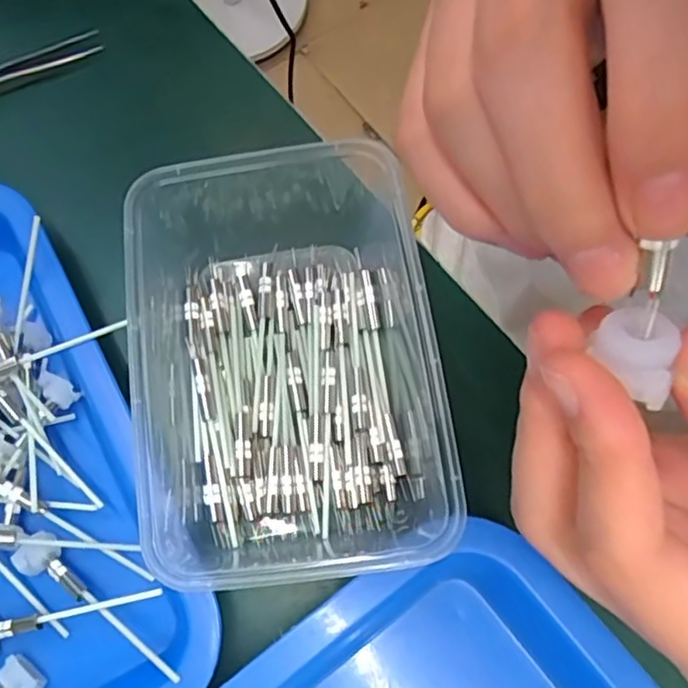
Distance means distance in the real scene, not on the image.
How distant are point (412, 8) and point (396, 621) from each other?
1.345 metres

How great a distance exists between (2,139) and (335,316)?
0.224 meters

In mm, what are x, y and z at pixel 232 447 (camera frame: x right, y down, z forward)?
(-50, 46, 267)

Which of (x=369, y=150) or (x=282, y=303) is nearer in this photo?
(x=369, y=150)

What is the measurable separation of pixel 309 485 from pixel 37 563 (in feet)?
0.398

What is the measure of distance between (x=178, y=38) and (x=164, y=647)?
32.9 centimetres

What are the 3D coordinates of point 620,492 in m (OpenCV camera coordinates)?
(0.049, 0.026, 0.115)

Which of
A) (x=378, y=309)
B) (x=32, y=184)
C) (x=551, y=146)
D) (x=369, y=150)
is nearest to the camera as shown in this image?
(x=551, y=146)

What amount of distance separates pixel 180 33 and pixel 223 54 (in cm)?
2.9

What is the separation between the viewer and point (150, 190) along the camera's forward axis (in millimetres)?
256

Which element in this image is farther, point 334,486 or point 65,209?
point 65,209

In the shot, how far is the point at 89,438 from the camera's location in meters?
0.279

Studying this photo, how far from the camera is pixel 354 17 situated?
1.324 m

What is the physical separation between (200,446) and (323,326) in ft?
0.255

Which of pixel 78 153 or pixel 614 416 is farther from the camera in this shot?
pixel 78 153

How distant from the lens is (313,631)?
0.760 ft

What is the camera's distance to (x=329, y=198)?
324 mm

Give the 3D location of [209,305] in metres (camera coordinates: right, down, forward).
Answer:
(-0.065, -0.018, 0.289)

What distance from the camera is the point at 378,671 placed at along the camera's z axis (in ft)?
0.824

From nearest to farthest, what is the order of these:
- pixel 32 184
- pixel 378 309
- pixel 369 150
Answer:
1. pixel 369 150
2. pixel 378 309
3. pixel 32 184

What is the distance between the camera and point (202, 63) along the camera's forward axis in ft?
1.195

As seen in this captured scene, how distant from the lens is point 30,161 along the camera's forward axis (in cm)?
34.4

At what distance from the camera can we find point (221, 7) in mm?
1286
